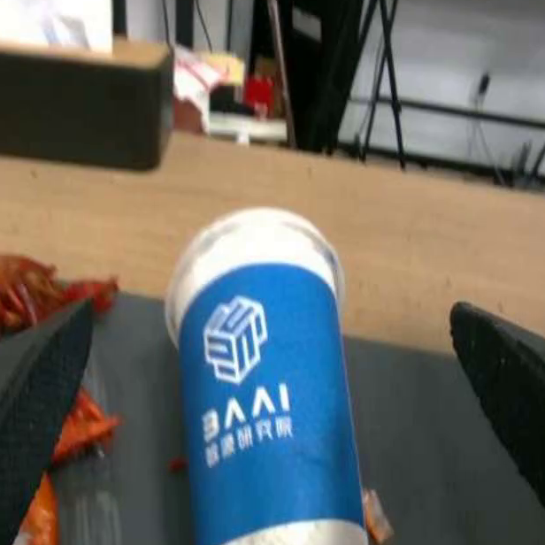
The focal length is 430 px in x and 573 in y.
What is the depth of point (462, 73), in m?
2.267
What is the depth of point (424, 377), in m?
0.269
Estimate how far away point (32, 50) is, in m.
0.376
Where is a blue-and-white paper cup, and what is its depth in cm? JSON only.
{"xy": [257, 287], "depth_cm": 18.2}
